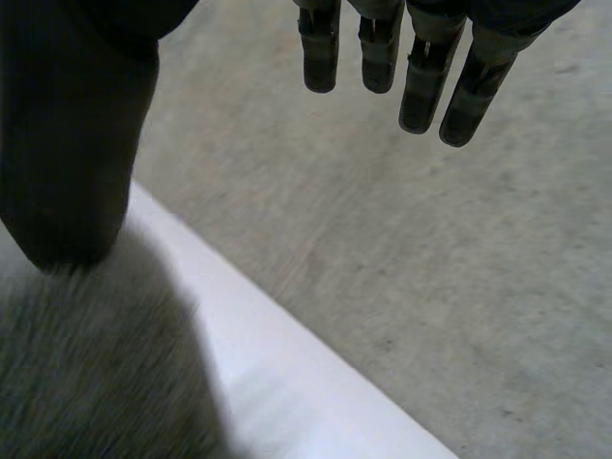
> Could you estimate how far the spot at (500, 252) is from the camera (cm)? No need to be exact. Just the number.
58
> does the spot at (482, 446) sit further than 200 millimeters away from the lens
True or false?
true
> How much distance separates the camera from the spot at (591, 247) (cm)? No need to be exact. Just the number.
53
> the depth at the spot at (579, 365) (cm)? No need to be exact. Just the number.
54
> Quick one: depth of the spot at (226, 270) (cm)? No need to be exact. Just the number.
72
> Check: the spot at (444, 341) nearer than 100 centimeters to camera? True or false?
true
